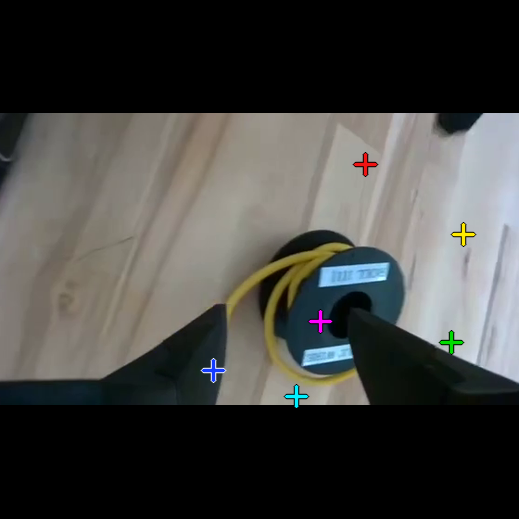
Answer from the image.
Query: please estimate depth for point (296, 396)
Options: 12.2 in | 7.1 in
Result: 7.1 in
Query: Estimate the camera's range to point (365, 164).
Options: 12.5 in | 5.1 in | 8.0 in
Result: 8.0 in
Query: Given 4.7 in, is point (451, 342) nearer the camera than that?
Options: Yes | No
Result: No
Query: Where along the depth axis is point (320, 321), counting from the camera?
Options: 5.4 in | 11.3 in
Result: 5.4 in
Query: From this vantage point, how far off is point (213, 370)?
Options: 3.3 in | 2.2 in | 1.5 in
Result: 3.3 in
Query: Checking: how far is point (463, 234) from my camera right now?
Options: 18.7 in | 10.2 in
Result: 10.2 in
